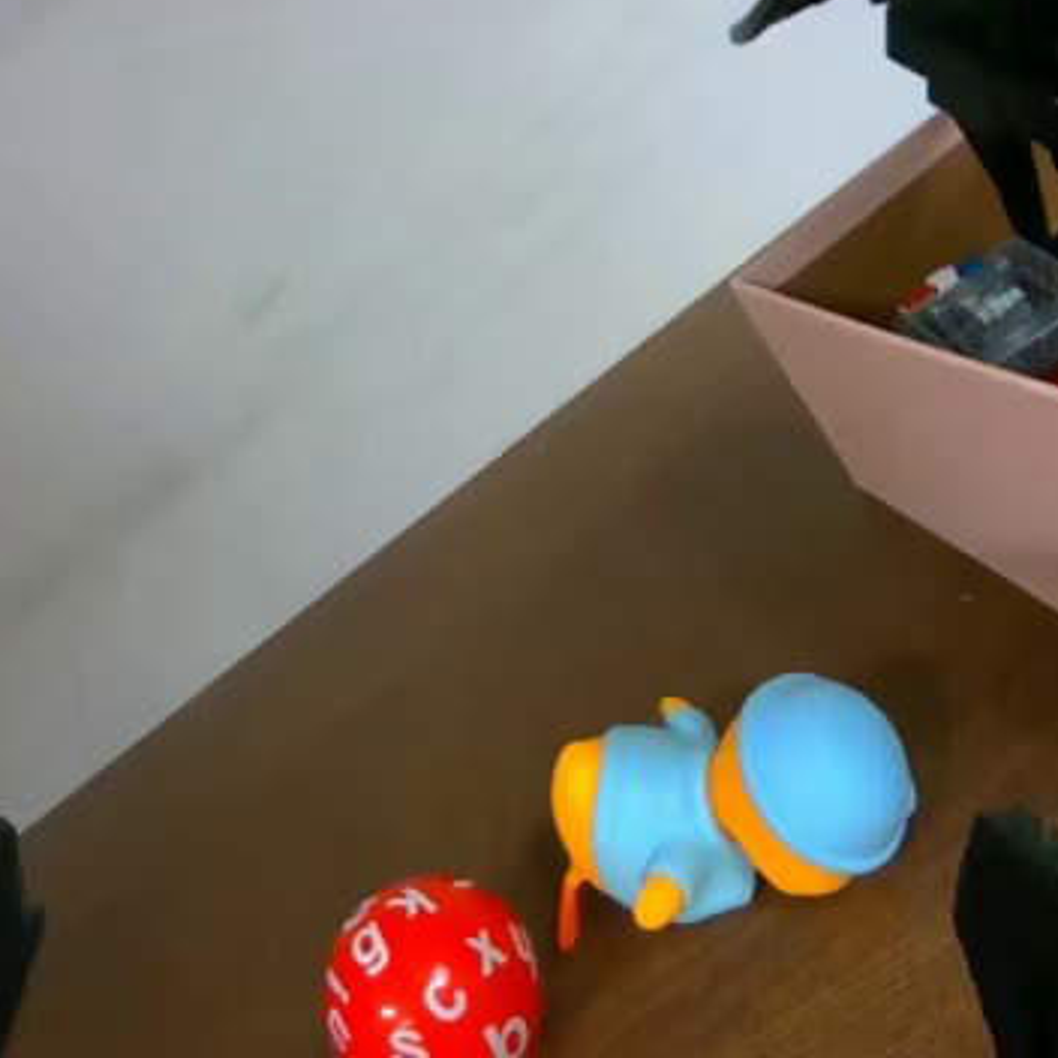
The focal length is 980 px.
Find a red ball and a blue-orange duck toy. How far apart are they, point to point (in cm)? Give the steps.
Red ball: pixel (431, 963), depth: about 26.6 cm
Blue-orange duck toy: pixel (692, 813), depth: about 27.6 cm
Gap across the image: about 8.3 cm
Depth gap = 27.6 - 26.6 = 1.0 cm
Total distance = sqrt(gap across the image^2 + depth gap^2) = sqrt(8.3^2 + 1.0^2) = 8.4 cm
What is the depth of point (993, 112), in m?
0.26
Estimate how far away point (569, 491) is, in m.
0.54
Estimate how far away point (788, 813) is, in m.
0.25
